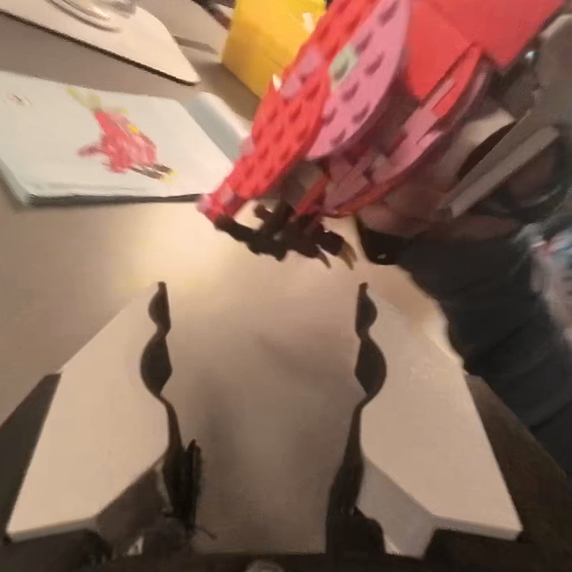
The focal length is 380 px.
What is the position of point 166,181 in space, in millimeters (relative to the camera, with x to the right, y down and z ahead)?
(-91, -76, 293)

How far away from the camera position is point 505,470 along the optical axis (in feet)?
0.224

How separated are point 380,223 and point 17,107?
0.242 m

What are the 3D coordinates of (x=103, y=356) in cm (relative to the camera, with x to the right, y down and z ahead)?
(-4.6, 1.8, 9.2)

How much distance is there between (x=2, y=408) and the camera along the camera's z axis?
13.4cm

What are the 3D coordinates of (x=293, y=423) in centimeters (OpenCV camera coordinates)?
(0.3, 7.9, 20.9)

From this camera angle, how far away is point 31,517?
56 millimetres

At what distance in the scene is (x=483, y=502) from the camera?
0.205 feet

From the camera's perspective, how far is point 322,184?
5.17 inches

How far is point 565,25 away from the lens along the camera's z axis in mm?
100

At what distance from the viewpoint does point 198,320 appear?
22.0 cm

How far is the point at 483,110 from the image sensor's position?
0.191m

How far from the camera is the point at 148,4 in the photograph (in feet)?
1.831

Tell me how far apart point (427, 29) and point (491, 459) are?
105 millimetres
